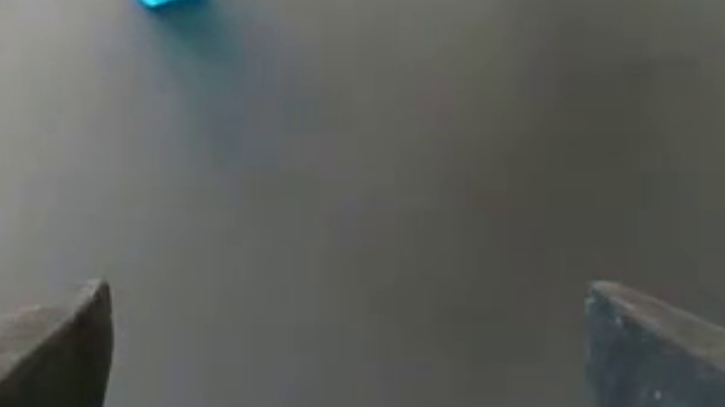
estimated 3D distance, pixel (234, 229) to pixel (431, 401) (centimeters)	12
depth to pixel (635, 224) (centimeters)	37
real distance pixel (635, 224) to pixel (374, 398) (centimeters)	15
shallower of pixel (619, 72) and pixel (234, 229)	pixel (234, 229)
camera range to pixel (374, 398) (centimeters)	32
